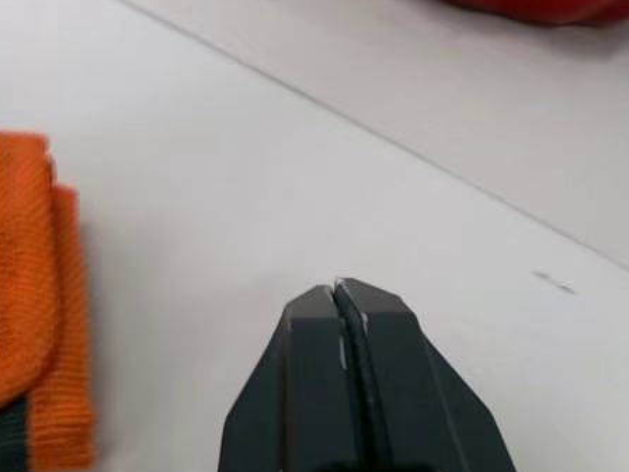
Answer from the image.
the spot at x=148, y=368 range from camera:
10.5cm
depth offset the spot at x=577, y=305 relative to the spot at x=157, y=288:
3.1cm
lens-to-spot at x=405, y=392 distance:
6.4cm
